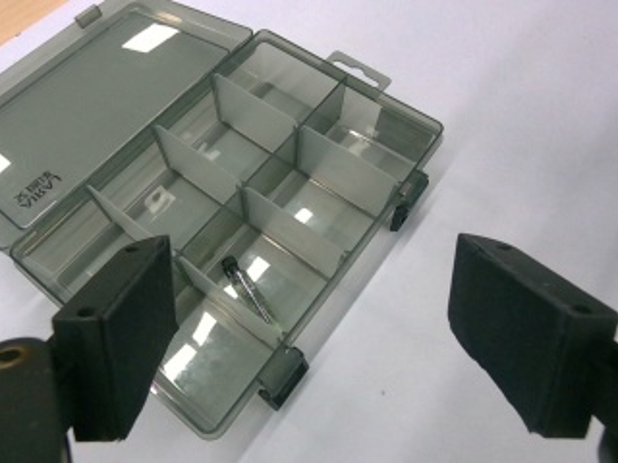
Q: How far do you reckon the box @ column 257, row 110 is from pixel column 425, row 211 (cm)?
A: 11.6 centimetres
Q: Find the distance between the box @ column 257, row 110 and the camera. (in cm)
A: 24.1 centimetres
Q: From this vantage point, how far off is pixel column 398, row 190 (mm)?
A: 214 millimetres
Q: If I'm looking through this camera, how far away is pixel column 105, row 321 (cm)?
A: 6.3 centimetres
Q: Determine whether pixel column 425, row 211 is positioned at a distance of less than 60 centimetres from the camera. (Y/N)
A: Y
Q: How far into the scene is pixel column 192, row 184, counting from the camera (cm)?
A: 25.4 centimetres
